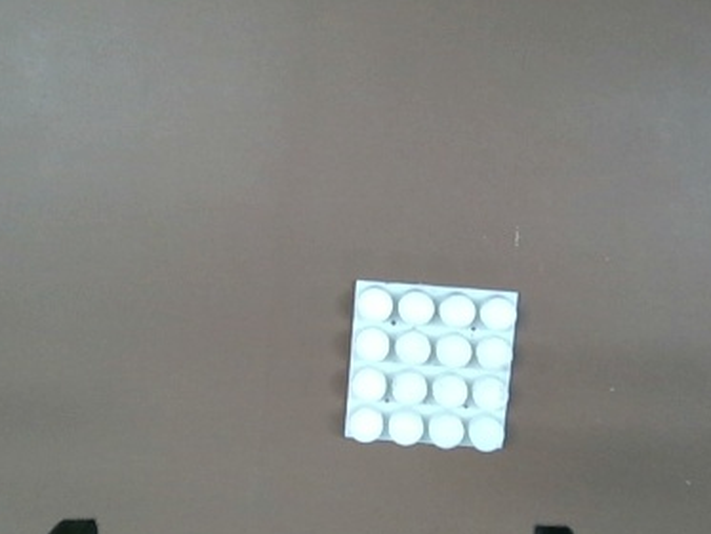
Let me know the depth of the point at 473,182.
[a] 57.4 cm
[b] 40.7 cm
Answer: a
What's the camera's distance to the point at 241,492?
[a] 239.6 cm
[b] 120.4 cm
[c] 60.5 cm
[d] 476.9 cm
Answer: c
What distance separates the point at 328,205 from the camera?
[a] 57.9 cm
[b] 17.9 cm
[c] 104.3 cm
[d] 32.2 cm
Answer: a
Depth to the point at 122,298, please.
[a] 29.3 cm
[b] 59.2 cm
[c] 14.5 cm
Answer: b
I want to know how far the point at 313,321 is from the point at 122,298.
[a] 21.9 cm
[b] 31.3 cm
[c] 10.7 cm
[d] 15.3 cm
Answer: d
Along the viewing direction, how far away is the point at 4,460?
[a] 60.8 cm
[b] 32.3 cm
Answer: a
How far back from the lens is the point at 313,321?
[a] 29.8 cm
[b] 58.9 cm
[c] 7.6 cm
[d] 15.1 cm
Answer: b
Is the point at 559,395 nearer than 80 cm to the camera or not?
[a] Yes
[b] No
Answer: a
